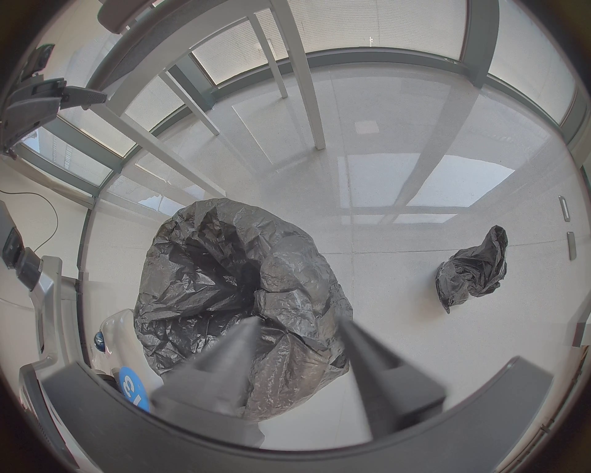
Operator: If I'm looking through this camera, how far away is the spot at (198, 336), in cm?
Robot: approx. 19.2cm
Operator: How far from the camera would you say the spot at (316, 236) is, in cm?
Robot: approx. 35.6cm
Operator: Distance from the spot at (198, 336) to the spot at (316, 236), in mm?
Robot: approx. 294mm
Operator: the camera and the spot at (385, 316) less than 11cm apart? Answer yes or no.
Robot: no
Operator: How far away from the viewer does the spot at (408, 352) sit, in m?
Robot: approx. 0.237m
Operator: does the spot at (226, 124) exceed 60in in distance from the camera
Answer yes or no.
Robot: no
